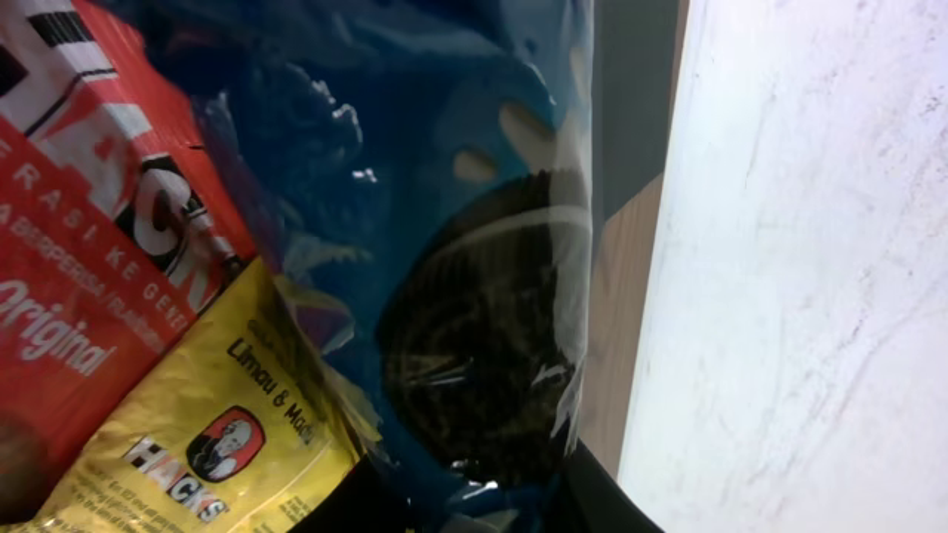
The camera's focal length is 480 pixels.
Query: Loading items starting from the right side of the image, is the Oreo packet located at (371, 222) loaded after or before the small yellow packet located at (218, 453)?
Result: before
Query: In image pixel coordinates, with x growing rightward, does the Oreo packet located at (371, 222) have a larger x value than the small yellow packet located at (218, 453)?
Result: yes
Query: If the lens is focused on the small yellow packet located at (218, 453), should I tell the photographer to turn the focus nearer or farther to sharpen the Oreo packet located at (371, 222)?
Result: nearer
